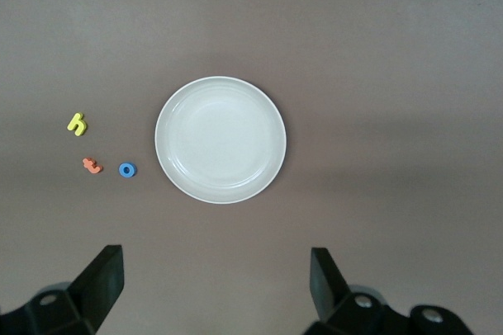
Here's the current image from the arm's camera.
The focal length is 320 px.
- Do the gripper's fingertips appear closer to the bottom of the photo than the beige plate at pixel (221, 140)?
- yes
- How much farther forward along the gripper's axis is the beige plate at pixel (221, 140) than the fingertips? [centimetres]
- 34.3cm
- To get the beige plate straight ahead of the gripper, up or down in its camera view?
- up
